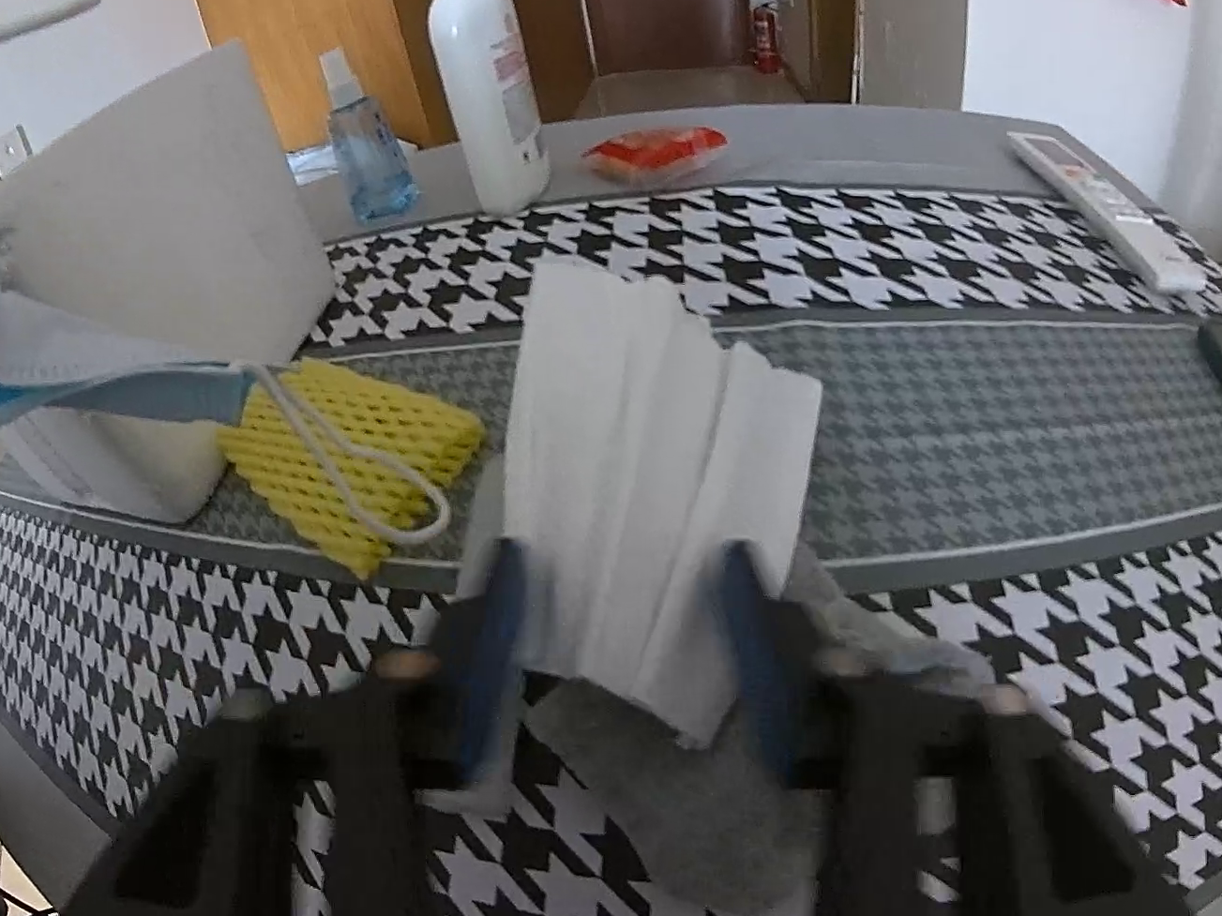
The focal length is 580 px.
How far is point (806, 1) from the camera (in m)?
2.104
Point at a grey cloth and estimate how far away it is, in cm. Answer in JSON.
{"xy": [716, 833], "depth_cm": 9.3}
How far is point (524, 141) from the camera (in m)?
0.305
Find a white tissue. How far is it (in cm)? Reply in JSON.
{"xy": [655, 447], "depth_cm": 12.1}
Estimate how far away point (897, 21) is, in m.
1.202
